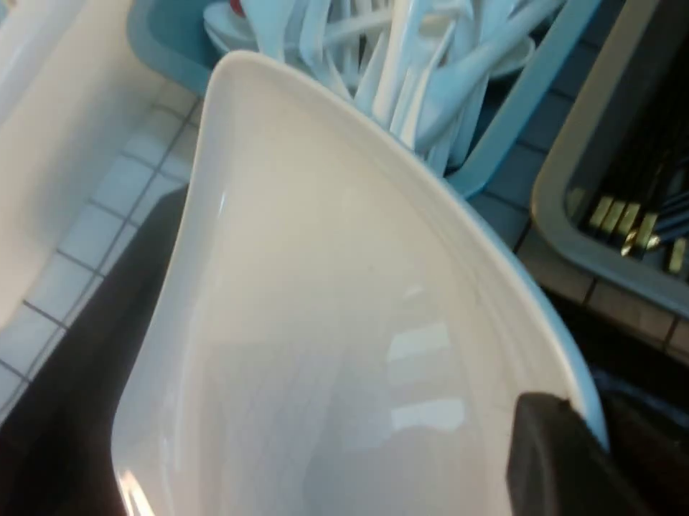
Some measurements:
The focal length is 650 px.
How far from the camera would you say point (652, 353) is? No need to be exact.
358 millimeters.
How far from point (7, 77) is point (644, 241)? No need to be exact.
339 millimeters.
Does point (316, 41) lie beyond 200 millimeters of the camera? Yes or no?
Yes.
